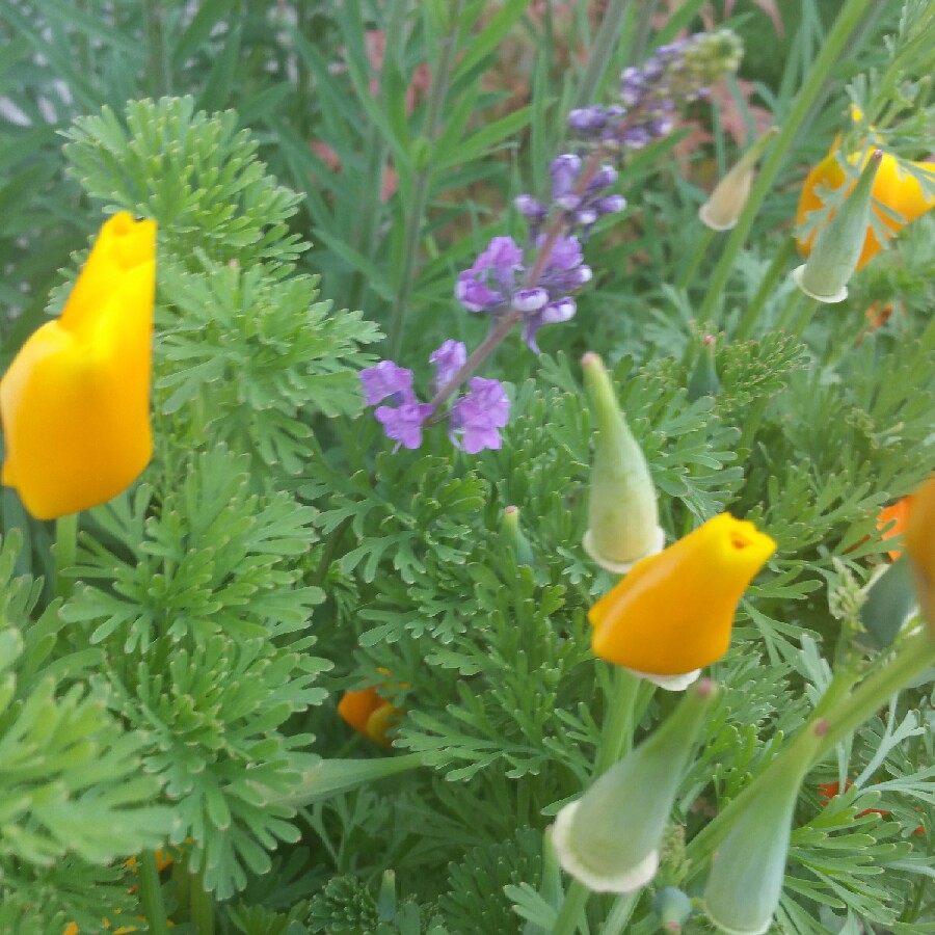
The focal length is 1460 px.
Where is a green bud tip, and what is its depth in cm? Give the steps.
Pixel: (839, 242)
Edge pixels: (815, 298), (881, 150)
Apparent span = sqrt((881 - 815)^2 + (298 - 150)^2) = 162 px
Real span ≈ 3.2 cm
Depth = focal length * real span / apparent span = 1460 * 3.2 / 162 = 28.8 cm
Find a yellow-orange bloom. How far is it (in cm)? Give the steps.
Pixel: (679, 600)
Edge pixels: (609, 661), (760, 532)
Apparent span = sqrt((760 - 609)^2 + (661 - 532)^2) = 199 px
Real span ≈ 2.7 cm
Depth = focal length * real span / apparent span = 1460 * 2.7 / 199 = 19.8 cm
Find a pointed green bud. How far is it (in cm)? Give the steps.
Pixel: (618, 482)
Edge pixels: (599, 357), (629, 569)
Apparent span = sqrt((629 - 599)^2 + (569 - 357)^2) = 214 px
Real span ≈ 3.1 cm
Depth = focal length * real span / apparent span = 1460 * 3.1 / 214 = 21.1 cm
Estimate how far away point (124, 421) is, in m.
0.210
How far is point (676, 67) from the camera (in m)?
0.217
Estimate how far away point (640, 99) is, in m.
0.224
